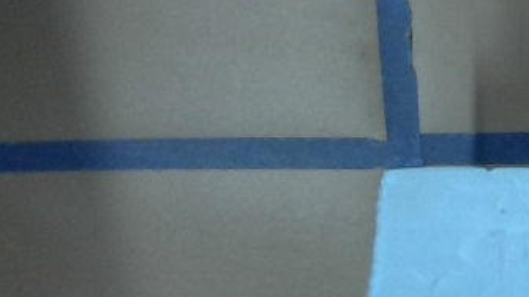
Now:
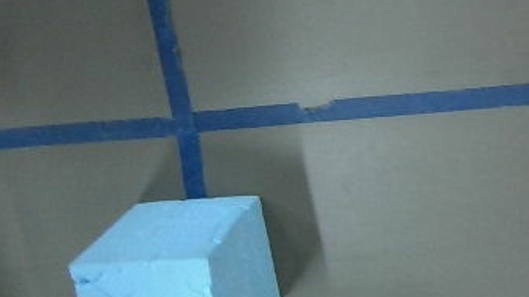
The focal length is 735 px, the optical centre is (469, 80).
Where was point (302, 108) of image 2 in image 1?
out of view
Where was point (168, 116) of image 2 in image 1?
[380, 137]
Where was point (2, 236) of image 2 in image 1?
out of view
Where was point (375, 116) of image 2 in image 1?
out of view
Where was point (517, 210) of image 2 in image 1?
out of view
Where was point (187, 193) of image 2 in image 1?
hidden
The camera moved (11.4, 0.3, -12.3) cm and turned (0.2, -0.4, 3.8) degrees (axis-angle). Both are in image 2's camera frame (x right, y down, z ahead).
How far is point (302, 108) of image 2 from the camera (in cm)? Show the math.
In image 1: out of view, so can't triangulate
Depth ≈ 33.0 cm
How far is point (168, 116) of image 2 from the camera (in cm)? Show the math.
In image 1: (380, 137)
Lens distortion: small
Corrected for the turn = (380, 137) rotated by (-0.2, 0.4, -3.8) degrees = (389, 145)
Disparity in x = 389 - 168 = 221 px
Pixels from centre = 389 - 469 = -80 px
Depth = (focal length · move right - pixels from centre · move ahead) / disparity = (735 · 11.4 - (-80) · (-12.3)) / 221 = (8379 - 984) / 221 = 7395 / 221 = 33.5 cm
